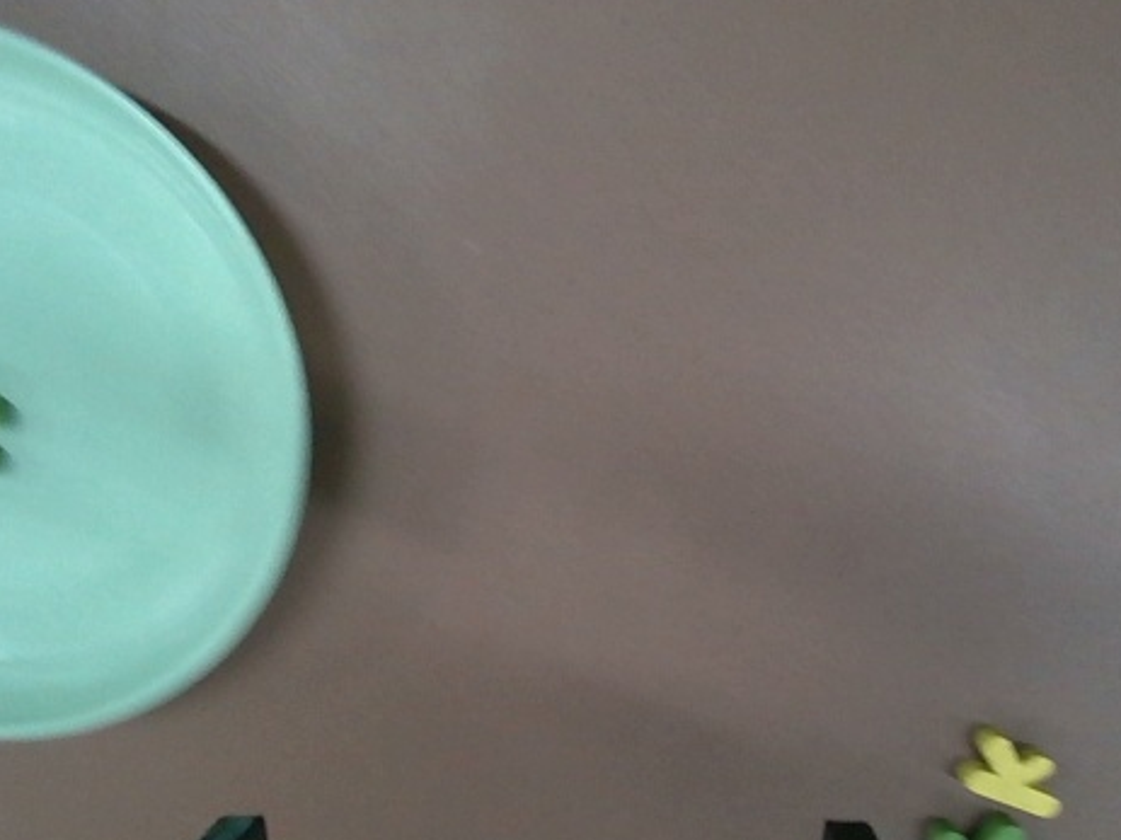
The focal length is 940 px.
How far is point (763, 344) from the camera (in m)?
0.28
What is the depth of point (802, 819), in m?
0.32
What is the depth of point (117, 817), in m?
0.32
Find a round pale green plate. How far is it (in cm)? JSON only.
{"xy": [27, 243], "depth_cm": 26.5}
